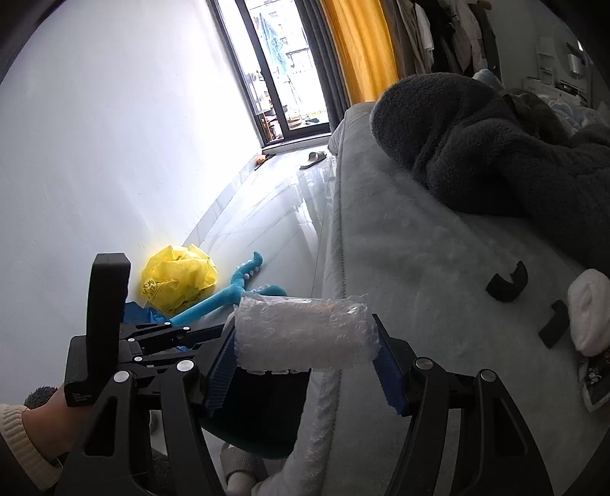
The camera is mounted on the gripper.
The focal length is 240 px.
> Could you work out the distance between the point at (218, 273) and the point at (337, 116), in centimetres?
144.4 centimetres
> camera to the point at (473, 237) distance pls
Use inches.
8.0 inches
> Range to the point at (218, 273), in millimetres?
1004 millimetres
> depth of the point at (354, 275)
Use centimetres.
22.7 centimetres
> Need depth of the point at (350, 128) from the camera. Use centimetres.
64.7 centimetres
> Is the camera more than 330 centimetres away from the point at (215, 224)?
nope
